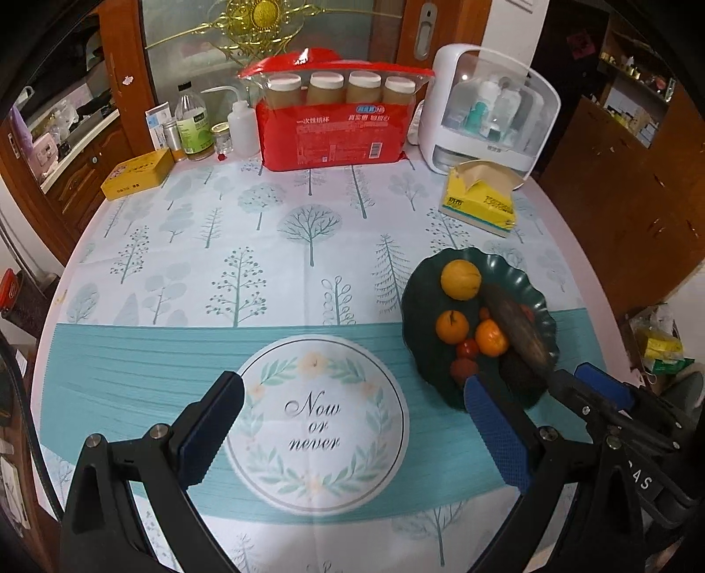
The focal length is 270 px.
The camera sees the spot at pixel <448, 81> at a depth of 32.7 cm.
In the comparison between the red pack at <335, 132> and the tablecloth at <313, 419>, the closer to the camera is the tablecloth.
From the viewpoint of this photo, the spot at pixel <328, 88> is 32.9 cm away.
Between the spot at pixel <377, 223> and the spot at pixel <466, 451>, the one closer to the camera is the spot at pixel <466, 451>.
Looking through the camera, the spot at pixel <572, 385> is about 11.4 cm away.
